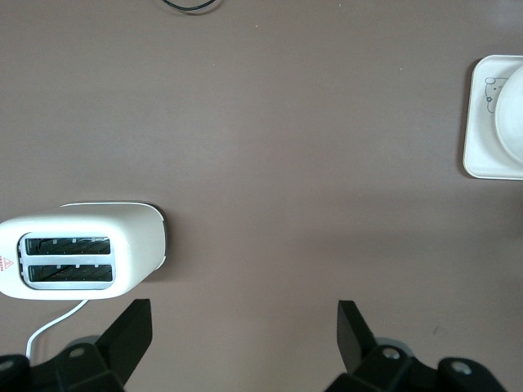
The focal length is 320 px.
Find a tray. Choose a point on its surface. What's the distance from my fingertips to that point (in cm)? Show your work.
Where the fingertips would meet: pixel (244, 319), depth ≈ 16.4 cm
Tray: pixel (482, 122), depth ≈ 58.3 cm
Ahead = object depth - fingertip depth = 58.3 - 16.4 = 41.9 cm
Right of the fingertips ≈ 41.6 cm
Down from the fingertips ≈ -20.5 cm
Straight-line distance = √(ahead² + right² + down²) = √(41.9² + 41.6² + (-20.5)²) = 62.5 cm
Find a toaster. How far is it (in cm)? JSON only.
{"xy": [78, 257], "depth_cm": 48.6}
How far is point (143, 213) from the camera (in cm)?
56.7
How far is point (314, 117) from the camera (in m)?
0.593
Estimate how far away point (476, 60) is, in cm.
57.6
